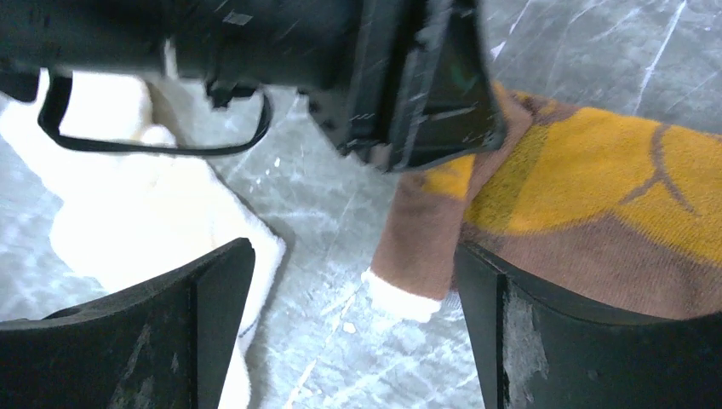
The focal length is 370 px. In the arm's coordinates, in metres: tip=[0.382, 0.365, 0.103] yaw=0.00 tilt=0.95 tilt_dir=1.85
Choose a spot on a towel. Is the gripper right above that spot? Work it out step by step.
Towel: pixel (590, 204)
Where the gripper would land: (392, 240)
Offset right in the image ≈ 0.096 m
Offset up in the image ≈ 0.019 m
Image right, in the arm's axes = (cos(yaw), sin(yaw)) = (cos(0.00), sin(0.00)) = (1.000, 0.000)
Image up, in the arm's axes = (-sin(yaw), cos(yaw)) = (0.000, 1.000)
Move = offset right · image right + offset up · image up = 0.096 · (1.000, 0.000) + 0.019 · (0.000, 1.000) = (0.096, 0.019) m
New position = tip + move = (0.382, 0.365) + (0.096, 0.019) = (0.478, 0.384) m
Distance to move = √(0.096² + 0.019²) = 0.098 m
Lined up (within 0.02 m)? 0.098 ≥ 0.02, so no
